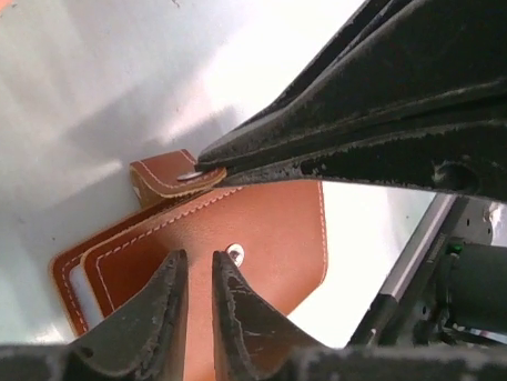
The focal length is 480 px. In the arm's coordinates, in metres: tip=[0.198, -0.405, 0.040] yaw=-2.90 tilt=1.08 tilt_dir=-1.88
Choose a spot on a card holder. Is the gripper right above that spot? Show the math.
Card holder: pixel (257, 221)
Where the gripper would land: (137, 251)
Gap right in the picture ~ 0.033 m
Gap up in the picture ~ 0.010 m
Picture right, in the arm's axes = (cos(yaw), sin(yaw)) = (cos(-2.90), sin(-2.90)) = (-0.971, -0.239)
Picture up, in the arm's axes = (-sin(yaw), cos(yaw)) = (0.239, -0.971)
Move = gap right * picture right + gap up * picture up = 0.033 * (-0.971, -0.239) + 0.010 * (0.239, -0.971) = (-0.030, -0.018) m
Goal = tip + move = (0.198, -0.405) + (-0.030, -0.018) = (0.168, -0.423) m
Length of the move = sqrt((-0.030)**2 + (-0.018)**2) = 0.035 m
Lined up (within 0.02 m)? 0.035 >= 0.02, so no
